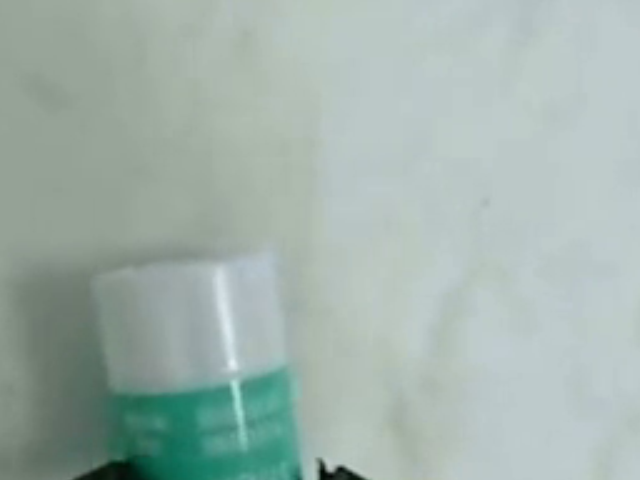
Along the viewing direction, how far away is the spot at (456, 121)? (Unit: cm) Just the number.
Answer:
16.3
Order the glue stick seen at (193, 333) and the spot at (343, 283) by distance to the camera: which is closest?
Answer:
glue stick seen at (193, 333)
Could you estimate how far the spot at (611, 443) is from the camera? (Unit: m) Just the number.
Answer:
0.174
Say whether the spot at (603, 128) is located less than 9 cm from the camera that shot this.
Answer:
Nope
